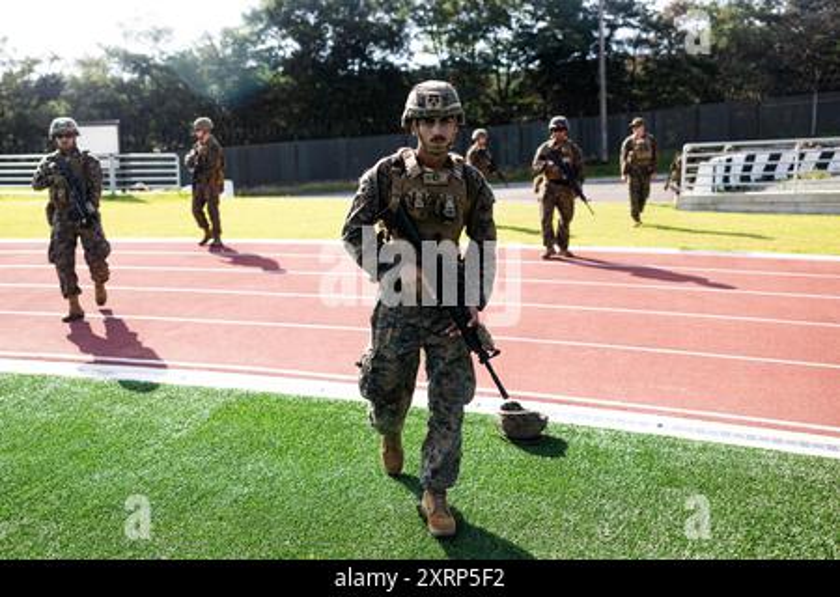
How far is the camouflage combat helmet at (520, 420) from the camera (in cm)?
469.1
